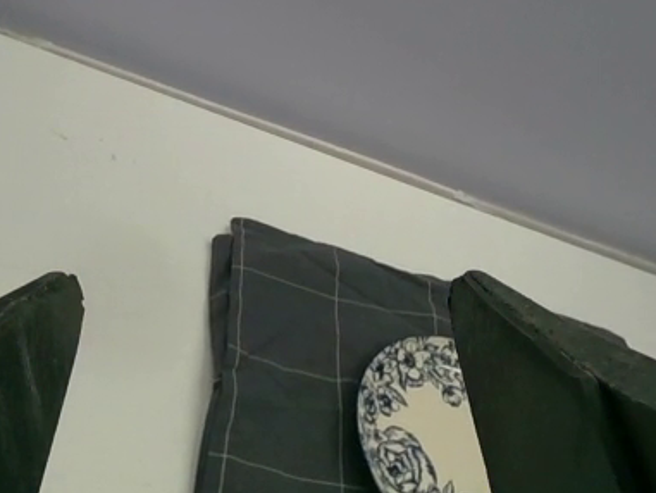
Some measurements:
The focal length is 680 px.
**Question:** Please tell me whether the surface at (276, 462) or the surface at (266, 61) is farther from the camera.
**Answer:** the surface at (266, 61)

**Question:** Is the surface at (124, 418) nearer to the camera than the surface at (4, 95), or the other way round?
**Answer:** the surface at (124, 418)

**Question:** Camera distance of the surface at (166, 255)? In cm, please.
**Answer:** about 58.2 centimeters

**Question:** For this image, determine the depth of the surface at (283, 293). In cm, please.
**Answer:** about 59.4 centimeters

